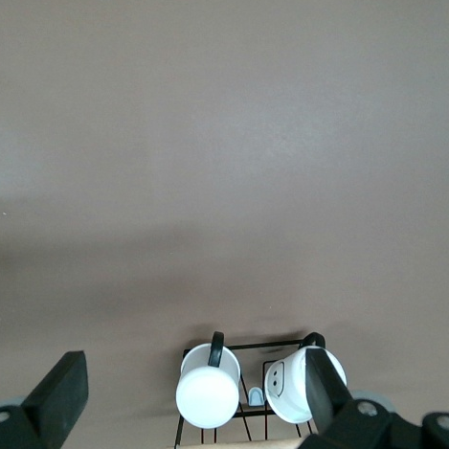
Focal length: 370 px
1. How far ahead of your fingertips is the cup @ (207, 389), counting only the way the gripper faces? Use mm.
315
2. What's the gripper-frame vertical offset between the gripper's line and the cup @ (207, 389)? Use mm. Positive means up.
-207
